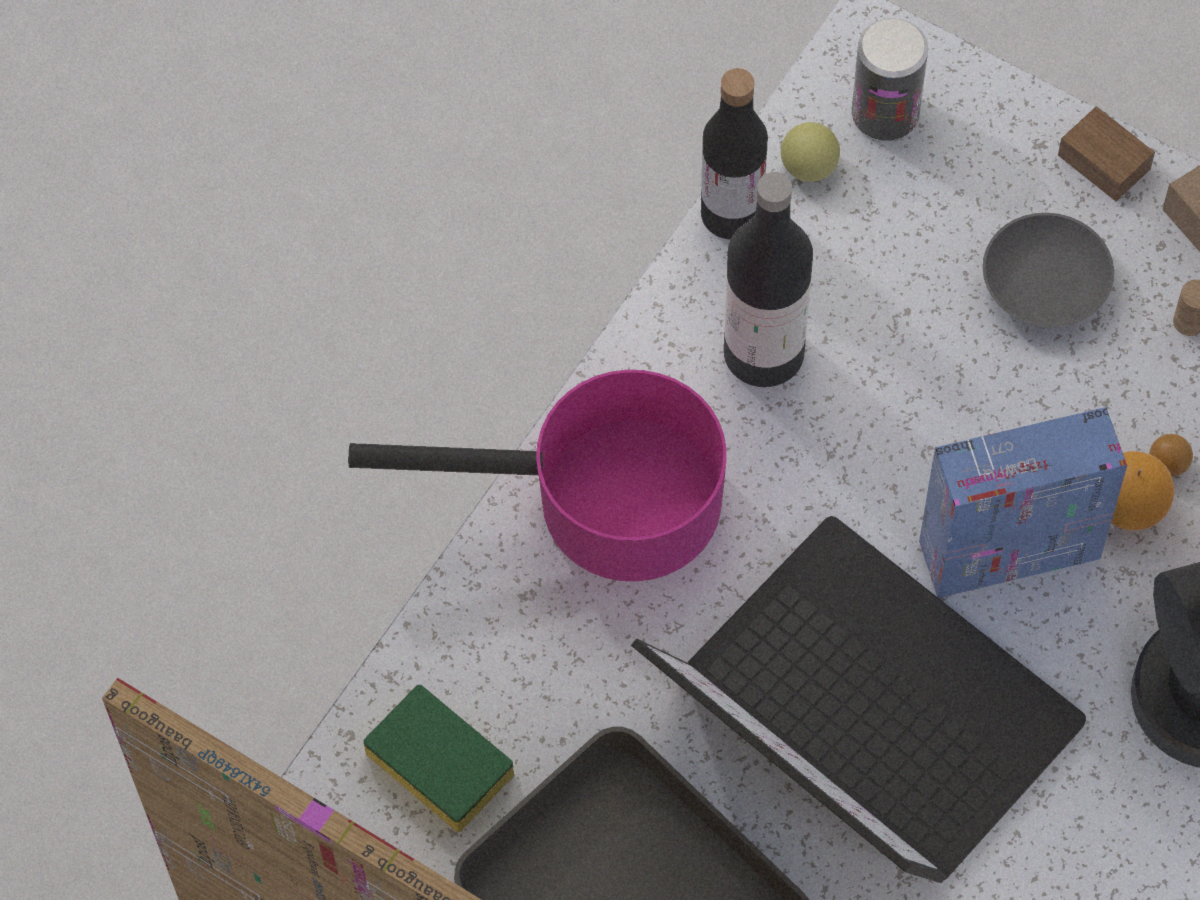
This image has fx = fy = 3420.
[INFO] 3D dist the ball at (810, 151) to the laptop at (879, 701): 0.55m
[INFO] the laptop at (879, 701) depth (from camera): 3.03m
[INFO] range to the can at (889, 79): 3.20m
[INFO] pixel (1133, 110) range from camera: 4.39m
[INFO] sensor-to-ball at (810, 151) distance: 3.23m
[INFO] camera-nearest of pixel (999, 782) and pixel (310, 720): pixel (999, 782)
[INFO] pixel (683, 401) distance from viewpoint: 3.10m
